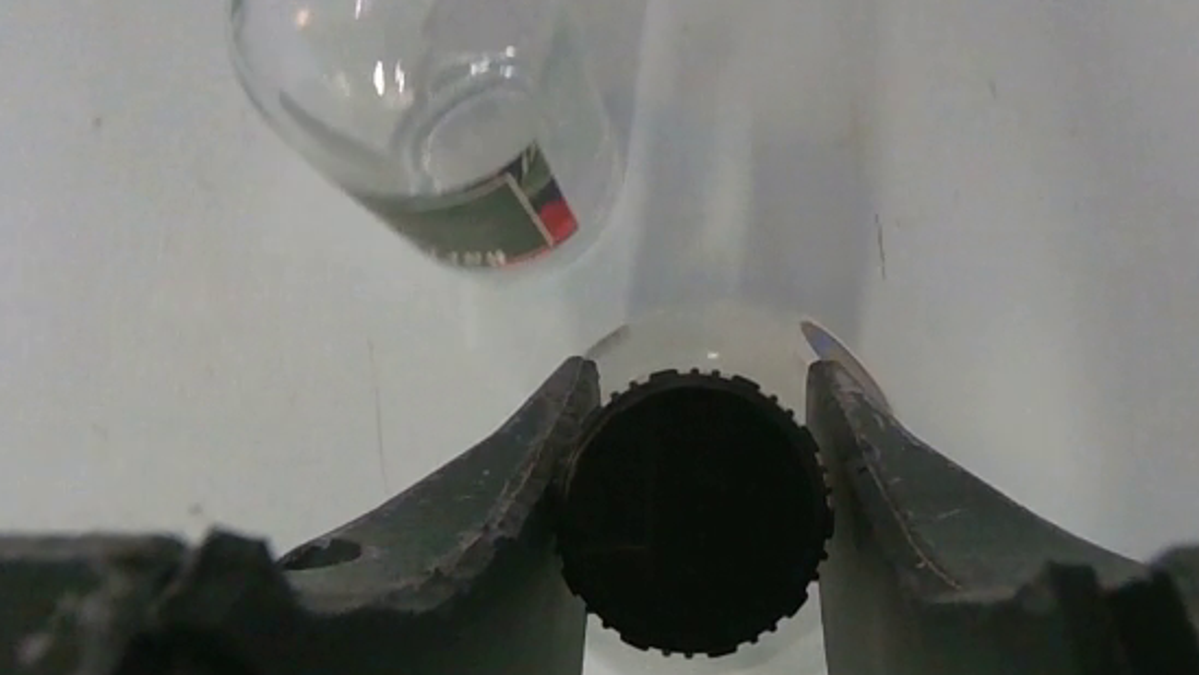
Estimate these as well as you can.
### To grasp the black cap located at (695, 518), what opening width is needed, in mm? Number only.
28

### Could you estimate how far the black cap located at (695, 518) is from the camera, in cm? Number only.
9.8

